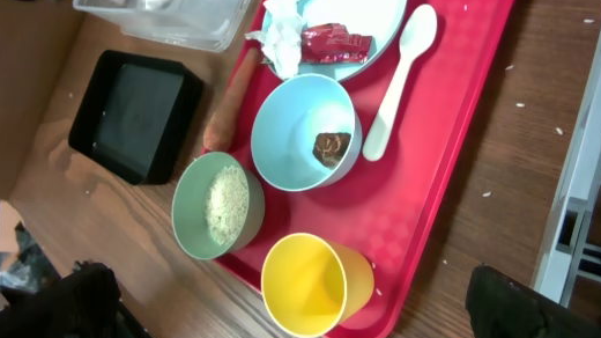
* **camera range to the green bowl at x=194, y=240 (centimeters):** 44.4
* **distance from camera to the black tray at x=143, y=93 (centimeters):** 62.7
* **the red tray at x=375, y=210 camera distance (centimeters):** 35.5
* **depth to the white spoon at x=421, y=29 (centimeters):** 36.2
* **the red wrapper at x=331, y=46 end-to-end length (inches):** 3.1
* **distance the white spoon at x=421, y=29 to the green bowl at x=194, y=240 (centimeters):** 33.9
